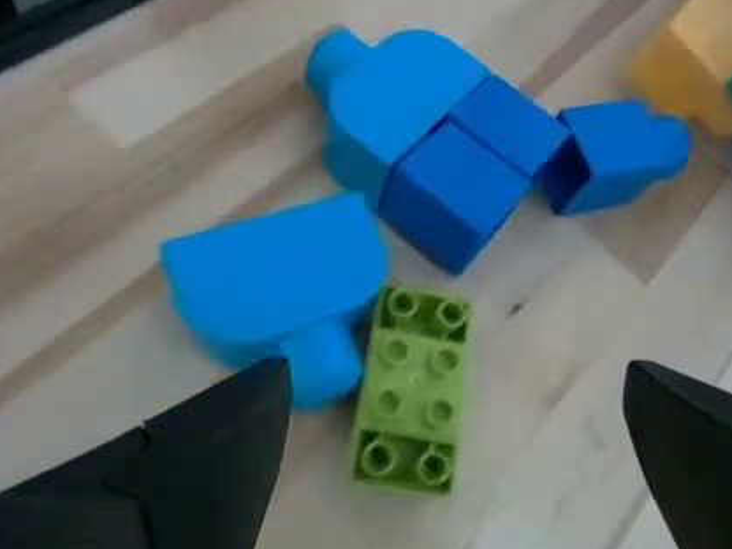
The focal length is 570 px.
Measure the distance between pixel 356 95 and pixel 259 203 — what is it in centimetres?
5.3

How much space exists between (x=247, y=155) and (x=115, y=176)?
0.047 metres

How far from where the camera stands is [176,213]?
209 mm

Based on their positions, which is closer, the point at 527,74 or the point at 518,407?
the point at 518,407

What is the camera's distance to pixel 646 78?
257 mm

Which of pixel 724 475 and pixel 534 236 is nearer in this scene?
pixel 724 475

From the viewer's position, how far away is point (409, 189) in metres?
0.195

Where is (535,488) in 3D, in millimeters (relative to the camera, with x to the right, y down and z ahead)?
(57, 72, 186)

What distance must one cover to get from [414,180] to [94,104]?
0.126 m

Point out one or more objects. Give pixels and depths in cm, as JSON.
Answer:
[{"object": "green block", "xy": [414, 384], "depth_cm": 17.4}]

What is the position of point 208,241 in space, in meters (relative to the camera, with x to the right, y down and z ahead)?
(-0.046, -0.009, 0.171)

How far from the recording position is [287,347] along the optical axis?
16.8 cm

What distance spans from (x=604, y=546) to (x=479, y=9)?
0.241 metres

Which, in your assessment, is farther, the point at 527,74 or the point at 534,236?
the point at 527,74

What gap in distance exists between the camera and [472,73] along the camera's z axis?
21.4cm

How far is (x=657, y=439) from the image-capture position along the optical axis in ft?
0.298

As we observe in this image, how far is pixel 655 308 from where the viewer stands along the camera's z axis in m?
0.221

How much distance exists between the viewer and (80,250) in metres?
0.198
